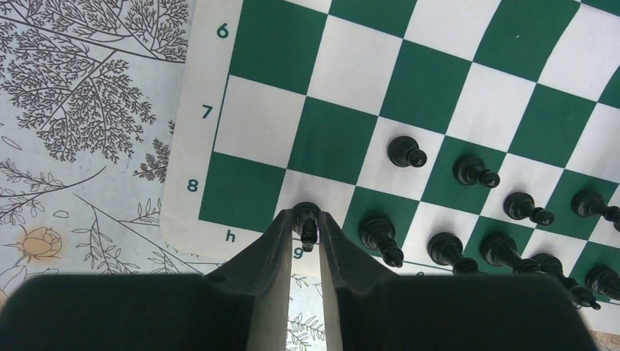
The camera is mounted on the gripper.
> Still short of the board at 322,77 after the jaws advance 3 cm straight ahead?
Yes
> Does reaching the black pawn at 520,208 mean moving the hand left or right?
right
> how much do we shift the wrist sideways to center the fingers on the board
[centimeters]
0.7 to the right
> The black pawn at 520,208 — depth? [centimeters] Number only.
16.8
